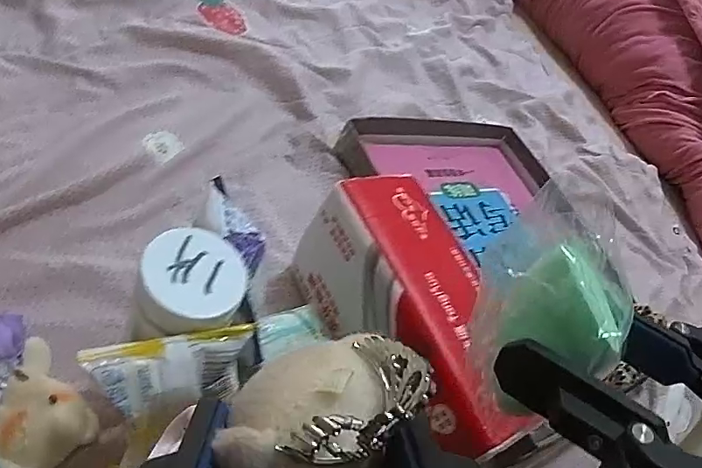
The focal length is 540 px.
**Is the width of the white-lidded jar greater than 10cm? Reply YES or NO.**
NO.

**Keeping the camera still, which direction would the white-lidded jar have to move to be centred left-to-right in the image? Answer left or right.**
right

